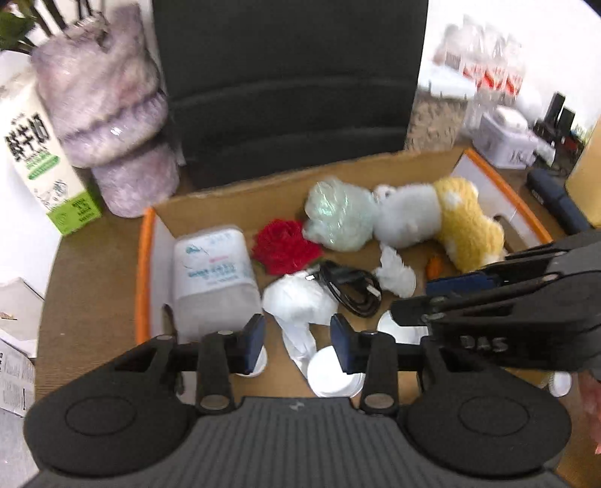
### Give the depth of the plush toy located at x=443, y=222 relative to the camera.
Around 0.233 m

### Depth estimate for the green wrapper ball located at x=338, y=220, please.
Around 0.222 m

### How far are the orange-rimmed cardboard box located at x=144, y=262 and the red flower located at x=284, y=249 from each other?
Around 0.112 m

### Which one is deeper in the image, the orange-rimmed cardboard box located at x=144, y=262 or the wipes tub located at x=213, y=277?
The wipes tub

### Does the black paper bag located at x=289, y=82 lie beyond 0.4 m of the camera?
No

